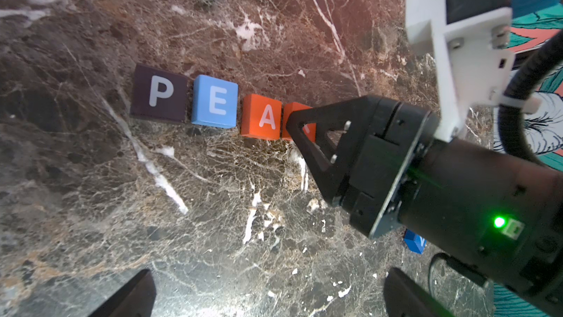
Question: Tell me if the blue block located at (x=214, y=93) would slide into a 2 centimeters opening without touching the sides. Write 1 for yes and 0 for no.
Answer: 0

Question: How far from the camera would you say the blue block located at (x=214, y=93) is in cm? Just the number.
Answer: 16.4

